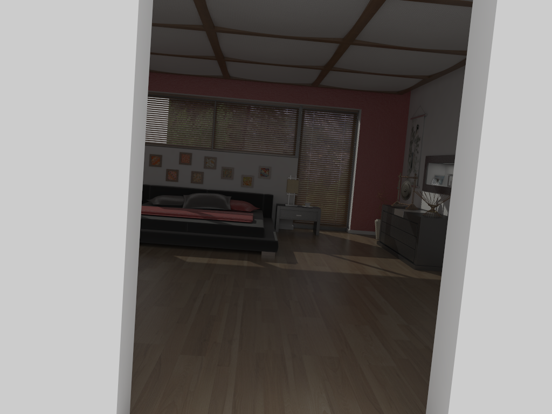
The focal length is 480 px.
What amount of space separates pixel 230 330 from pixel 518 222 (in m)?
1.91

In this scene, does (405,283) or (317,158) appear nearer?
(405,283)

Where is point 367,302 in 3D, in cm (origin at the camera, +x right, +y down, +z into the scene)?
(76, 79, 394)

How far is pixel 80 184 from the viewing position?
1.63m

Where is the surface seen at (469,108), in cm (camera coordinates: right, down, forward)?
(72, -37, 177)

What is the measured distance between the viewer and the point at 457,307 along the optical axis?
1.74 meters

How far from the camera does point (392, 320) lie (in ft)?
11.6

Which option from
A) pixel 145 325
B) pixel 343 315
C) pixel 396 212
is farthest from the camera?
pixel 396 212

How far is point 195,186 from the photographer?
7906 millimetres

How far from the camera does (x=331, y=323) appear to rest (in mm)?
3332

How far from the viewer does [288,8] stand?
3863 millimetres

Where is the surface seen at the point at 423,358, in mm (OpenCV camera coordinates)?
(876, 898, 2830)

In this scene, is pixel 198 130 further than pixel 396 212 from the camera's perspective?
Yes

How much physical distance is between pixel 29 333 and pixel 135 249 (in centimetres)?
46

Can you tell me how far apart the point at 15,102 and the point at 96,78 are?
282 mm

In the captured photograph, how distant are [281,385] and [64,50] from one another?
1744mm

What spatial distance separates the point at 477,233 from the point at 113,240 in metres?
1.28

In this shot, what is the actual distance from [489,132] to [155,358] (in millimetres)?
1947

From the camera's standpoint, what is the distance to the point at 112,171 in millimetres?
1627

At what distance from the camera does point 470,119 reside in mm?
1756

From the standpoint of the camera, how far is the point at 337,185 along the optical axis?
8337mm

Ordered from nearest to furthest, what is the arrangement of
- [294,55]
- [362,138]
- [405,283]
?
1. [405,283]
2. [294,55]
3. [362,138]

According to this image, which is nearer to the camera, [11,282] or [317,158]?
[11,282]
